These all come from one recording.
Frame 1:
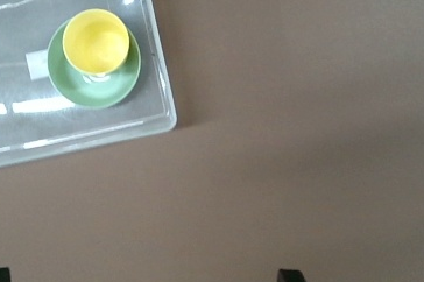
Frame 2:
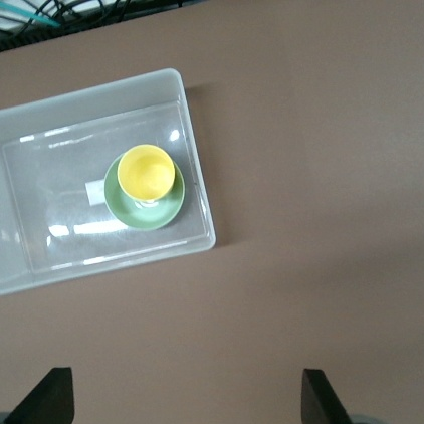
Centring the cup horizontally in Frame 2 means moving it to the right.
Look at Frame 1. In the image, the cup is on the left.
